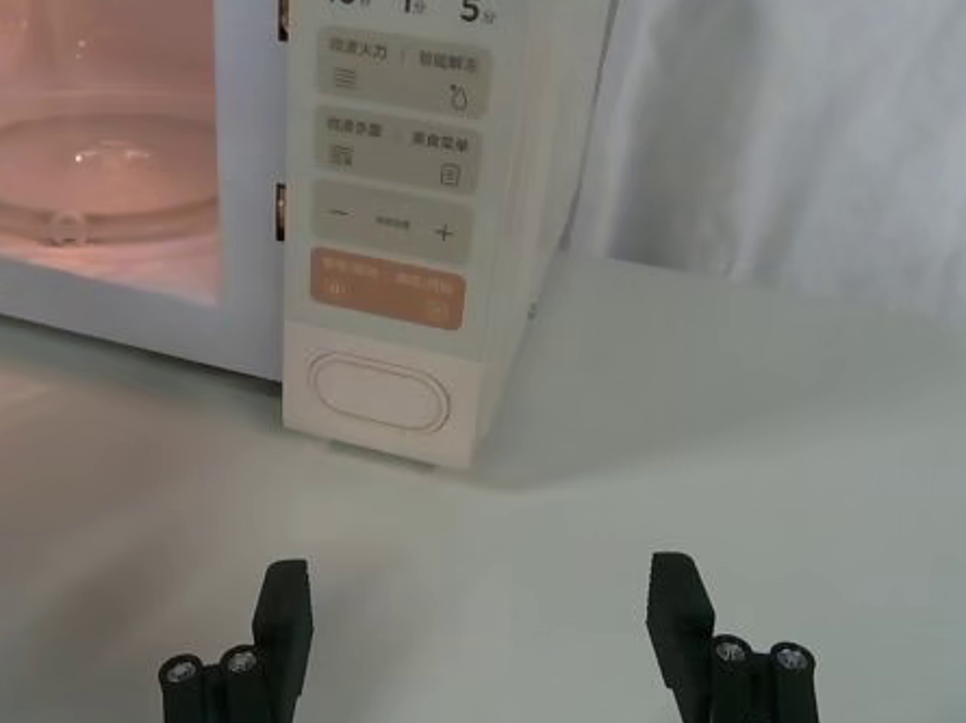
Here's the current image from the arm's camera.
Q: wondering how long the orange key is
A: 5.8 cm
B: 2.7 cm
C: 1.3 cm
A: A
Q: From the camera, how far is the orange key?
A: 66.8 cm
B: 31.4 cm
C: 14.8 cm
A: B
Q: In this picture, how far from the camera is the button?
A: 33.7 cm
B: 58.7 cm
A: A
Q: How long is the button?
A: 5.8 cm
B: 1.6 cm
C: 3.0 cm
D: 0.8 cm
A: A
